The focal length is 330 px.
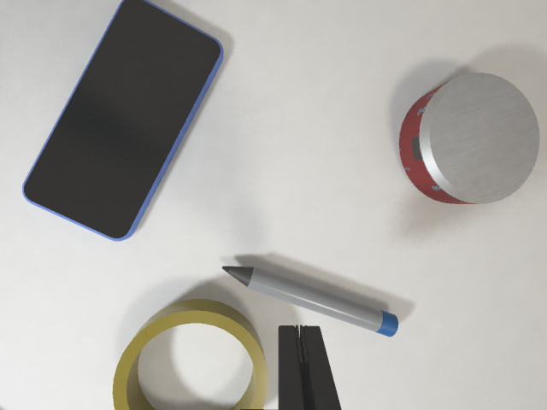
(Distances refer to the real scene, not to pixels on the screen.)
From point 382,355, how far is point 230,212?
151 millimetres

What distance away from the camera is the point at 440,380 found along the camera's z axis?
9.61 inches

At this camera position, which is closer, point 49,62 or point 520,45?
point 49,62

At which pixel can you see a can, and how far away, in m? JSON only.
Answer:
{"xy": [470, 140], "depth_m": 0.207}

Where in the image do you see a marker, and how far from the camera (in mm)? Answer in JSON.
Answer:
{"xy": [314, 299], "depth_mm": 215}

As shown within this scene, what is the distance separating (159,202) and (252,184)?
0.063 meters

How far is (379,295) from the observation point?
23.7cm

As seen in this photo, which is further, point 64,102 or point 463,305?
point 463,305

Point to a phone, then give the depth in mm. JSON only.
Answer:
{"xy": [124, 120], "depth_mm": 206}

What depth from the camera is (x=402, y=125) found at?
0.232 m

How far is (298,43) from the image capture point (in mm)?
228

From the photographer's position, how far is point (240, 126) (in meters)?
0.224

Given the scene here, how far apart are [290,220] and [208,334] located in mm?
95

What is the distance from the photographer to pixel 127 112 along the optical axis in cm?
20.6

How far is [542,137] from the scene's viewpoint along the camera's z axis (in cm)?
25.3

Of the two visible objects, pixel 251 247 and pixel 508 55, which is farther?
pixel 508 55

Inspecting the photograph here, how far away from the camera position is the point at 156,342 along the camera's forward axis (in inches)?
8.58

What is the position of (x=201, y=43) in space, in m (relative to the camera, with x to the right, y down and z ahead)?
(-0.047, -0.104, 0.212)

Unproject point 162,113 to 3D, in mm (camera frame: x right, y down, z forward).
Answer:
(-70, -58, 209)

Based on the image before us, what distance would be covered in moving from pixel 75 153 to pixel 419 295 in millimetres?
252
